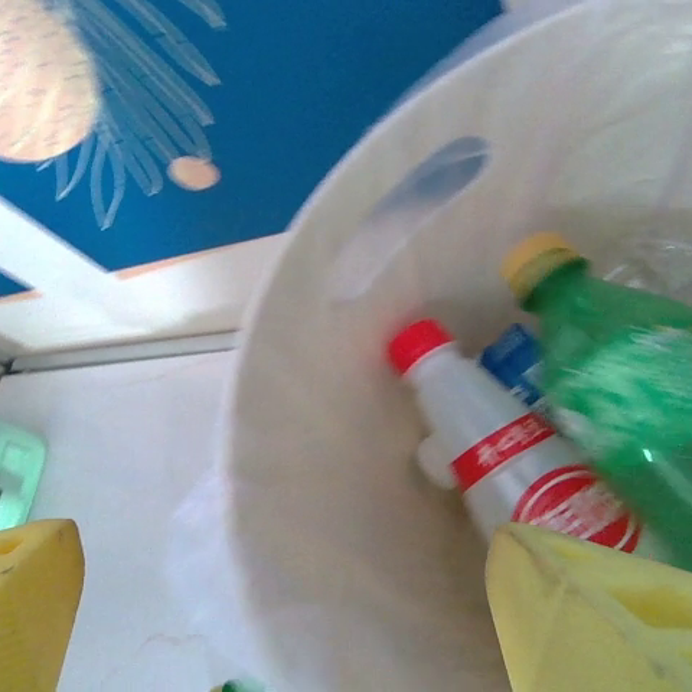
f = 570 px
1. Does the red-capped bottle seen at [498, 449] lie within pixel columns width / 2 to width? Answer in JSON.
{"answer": "yes"}
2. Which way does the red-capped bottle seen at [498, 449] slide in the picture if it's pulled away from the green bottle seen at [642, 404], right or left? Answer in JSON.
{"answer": "left"}
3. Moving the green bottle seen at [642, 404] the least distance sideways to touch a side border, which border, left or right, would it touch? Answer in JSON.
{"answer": "right"}
